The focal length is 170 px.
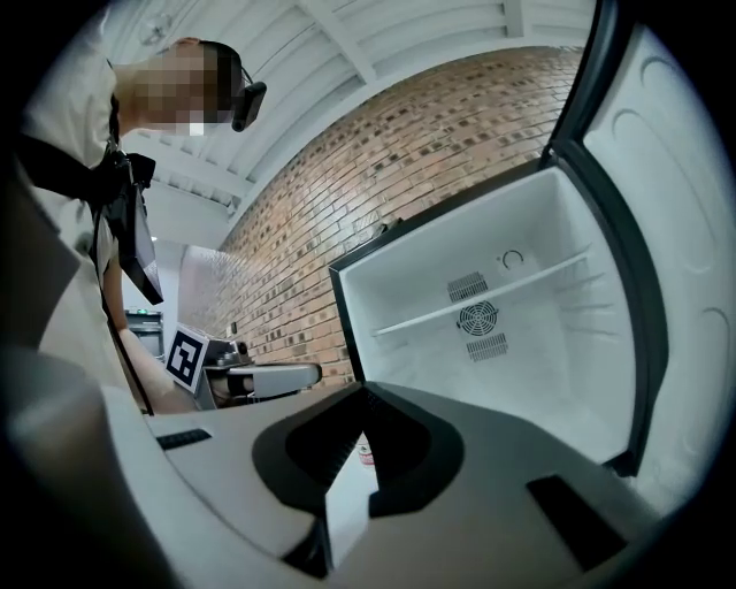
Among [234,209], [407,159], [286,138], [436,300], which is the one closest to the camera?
[436,300]

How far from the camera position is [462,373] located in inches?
13.94

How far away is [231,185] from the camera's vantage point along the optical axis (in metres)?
1.309

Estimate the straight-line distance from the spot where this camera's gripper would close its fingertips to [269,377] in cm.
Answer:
12.1

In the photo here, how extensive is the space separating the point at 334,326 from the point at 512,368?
24.79 inches

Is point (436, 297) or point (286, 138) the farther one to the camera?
point (286, 138)

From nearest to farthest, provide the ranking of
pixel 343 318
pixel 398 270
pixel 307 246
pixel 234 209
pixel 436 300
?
pixel 343 318, pixel 398 270, pixel 436 300, pixel 307 246, pixel 234 209

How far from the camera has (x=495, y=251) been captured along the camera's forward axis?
0.331 meters

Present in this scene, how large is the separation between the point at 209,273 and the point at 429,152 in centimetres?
257.7

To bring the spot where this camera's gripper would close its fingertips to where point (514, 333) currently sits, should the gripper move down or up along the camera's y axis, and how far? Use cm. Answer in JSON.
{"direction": "down", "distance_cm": 3.4}

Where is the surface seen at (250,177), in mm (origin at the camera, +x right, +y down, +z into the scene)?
(-1211, -1213, 1431)

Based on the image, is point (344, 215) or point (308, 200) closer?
point (344, 215)

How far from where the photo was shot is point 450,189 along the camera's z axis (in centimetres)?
53.2

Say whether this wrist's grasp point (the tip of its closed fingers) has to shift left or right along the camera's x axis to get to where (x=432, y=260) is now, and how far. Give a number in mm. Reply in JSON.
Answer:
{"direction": "right", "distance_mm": 141}

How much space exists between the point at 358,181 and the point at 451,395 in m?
0.894

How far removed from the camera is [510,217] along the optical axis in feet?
0.730

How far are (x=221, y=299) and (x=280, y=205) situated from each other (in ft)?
3.811

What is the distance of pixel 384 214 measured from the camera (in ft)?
2.142

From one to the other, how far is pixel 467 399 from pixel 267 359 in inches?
42.31

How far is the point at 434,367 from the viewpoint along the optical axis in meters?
0.389

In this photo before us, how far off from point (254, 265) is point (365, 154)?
1.014 meters

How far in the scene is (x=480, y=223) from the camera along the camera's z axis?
230 mm

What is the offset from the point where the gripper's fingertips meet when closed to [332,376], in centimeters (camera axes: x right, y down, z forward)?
(-13.4, 31.7, 60.6)

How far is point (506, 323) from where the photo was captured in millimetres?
312

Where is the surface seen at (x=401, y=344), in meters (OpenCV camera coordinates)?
(0.084, 0.118, 0.381)

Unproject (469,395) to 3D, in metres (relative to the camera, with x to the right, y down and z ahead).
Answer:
(0.247, 0.242, 0.338)
